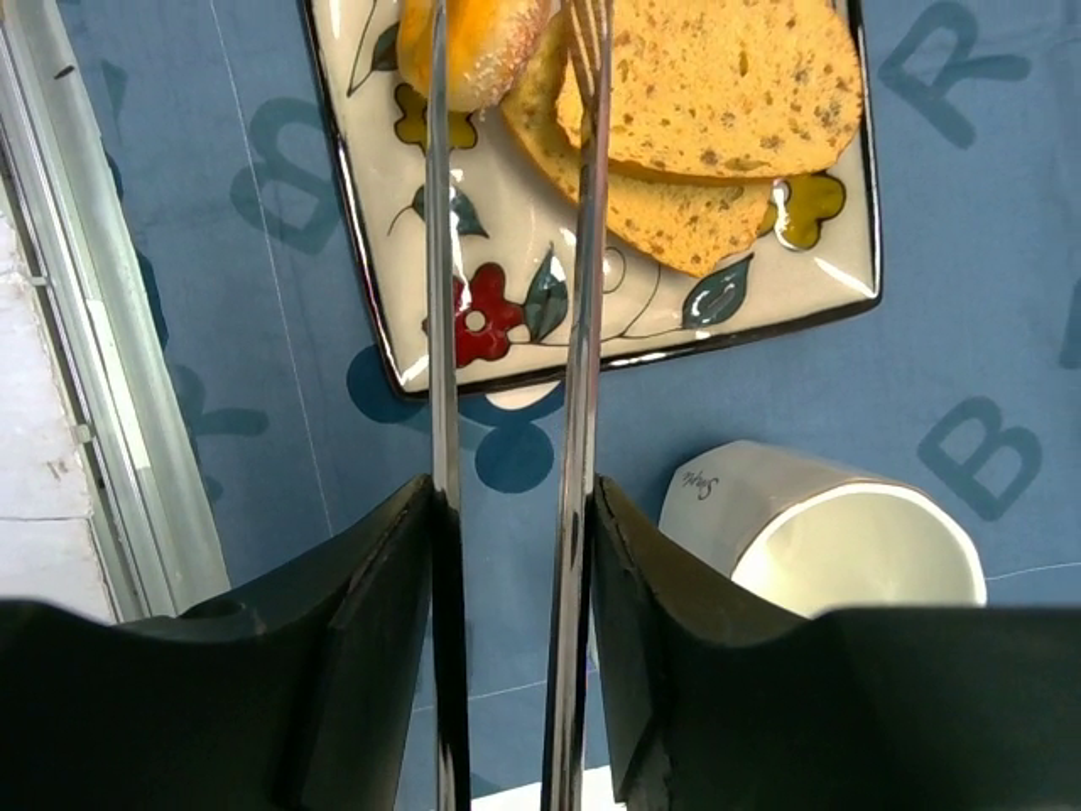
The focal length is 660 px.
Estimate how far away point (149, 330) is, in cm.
27.0
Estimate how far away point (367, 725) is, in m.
0.089
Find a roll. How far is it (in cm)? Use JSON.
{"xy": [473, 43], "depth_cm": 19.9}
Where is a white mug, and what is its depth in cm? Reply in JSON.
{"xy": [845, 541], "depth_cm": 25.0}
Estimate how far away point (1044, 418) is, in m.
0.311
